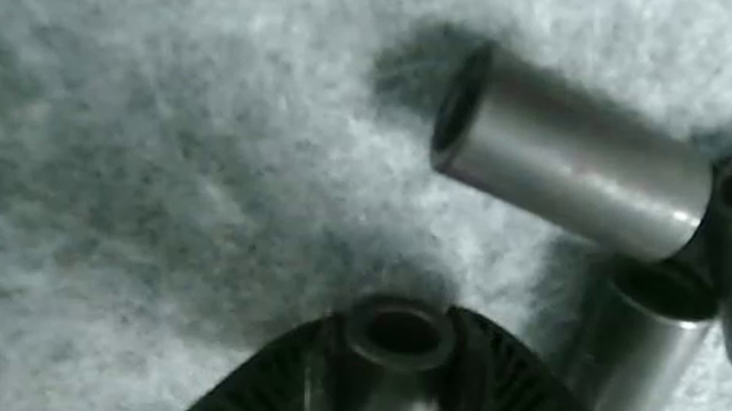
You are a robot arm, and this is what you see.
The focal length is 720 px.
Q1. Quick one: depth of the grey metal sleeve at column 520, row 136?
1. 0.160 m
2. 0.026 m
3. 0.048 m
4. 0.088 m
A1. 4.

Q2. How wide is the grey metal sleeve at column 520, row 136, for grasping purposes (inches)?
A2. 0.6 in.

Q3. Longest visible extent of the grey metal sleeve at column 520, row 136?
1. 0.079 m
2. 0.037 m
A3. 2.

